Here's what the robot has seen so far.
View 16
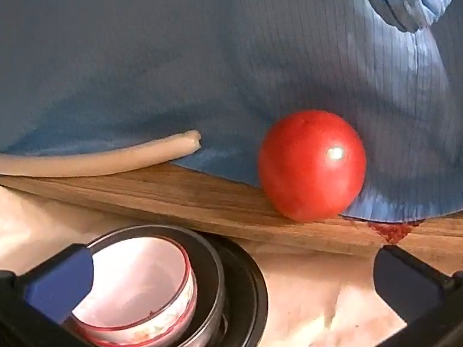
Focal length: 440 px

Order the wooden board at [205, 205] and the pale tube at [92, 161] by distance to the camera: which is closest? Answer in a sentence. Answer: Looking at the wooden board at [205, 205] and the pale tube at [92, 161], the camera sits closer to the wooden board.
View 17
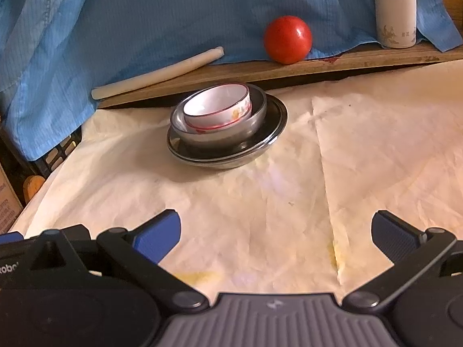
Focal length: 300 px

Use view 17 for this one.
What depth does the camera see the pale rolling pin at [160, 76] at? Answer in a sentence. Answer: Looking through the camera, the pale rolling pin at [160, 76] is about 433 mm away.
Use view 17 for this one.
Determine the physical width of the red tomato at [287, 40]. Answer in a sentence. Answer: The red tomato at [287, 40] measures 68 mm across.
